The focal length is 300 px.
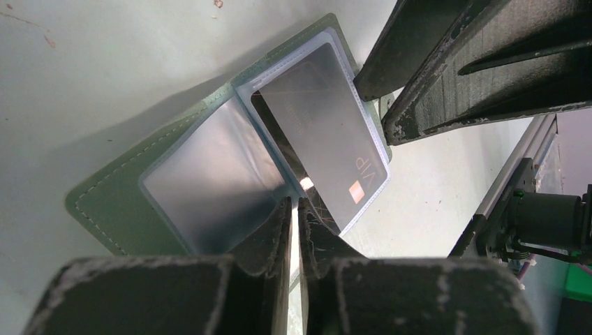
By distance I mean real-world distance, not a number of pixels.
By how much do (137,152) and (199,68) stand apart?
4.4 cm

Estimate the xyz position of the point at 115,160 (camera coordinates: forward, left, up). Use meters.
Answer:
(0.107, 0.065, 0.003)

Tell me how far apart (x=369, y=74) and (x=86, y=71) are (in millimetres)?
122

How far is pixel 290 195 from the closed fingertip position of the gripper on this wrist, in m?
0.006

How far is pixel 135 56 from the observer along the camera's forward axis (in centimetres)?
11.1

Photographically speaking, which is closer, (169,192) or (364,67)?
(169,192)

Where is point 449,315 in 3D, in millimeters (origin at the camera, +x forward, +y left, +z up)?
(30, -15, -15)

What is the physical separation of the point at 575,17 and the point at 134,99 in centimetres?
15.5

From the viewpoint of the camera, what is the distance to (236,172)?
0.420 ft

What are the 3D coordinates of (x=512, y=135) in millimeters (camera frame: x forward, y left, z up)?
(397, -286, 45)

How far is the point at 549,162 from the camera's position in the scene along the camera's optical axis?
1.655 feet

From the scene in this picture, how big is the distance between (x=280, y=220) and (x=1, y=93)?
0.308ft

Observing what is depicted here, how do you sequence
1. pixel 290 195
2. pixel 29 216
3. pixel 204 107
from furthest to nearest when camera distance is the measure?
pixel 290 195, pixel 204 107, pixel 29 216

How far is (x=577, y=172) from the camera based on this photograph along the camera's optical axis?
571 millimetres

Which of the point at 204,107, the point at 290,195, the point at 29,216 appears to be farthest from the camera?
the point at 290,195

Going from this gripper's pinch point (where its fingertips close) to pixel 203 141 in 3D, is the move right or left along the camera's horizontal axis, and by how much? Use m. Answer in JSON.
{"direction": "left", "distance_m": 0.036}

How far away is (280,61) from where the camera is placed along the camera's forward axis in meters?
0.137

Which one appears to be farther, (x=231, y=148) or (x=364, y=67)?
(x=364, y=67)

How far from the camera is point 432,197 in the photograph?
25.8 cm

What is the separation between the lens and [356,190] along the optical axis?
171mm

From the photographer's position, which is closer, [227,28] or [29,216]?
[29,216]

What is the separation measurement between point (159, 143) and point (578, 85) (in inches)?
6.12

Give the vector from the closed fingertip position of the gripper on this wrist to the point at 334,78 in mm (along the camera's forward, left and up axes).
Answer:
(9, -21, 65)

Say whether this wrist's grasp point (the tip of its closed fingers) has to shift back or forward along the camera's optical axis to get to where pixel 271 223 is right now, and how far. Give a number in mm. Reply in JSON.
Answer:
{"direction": "back", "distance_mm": 43}

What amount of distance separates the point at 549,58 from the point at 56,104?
0.171 m

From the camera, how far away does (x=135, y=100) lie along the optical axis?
111 mm

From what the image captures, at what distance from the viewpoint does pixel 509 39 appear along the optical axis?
10.1 centimetres
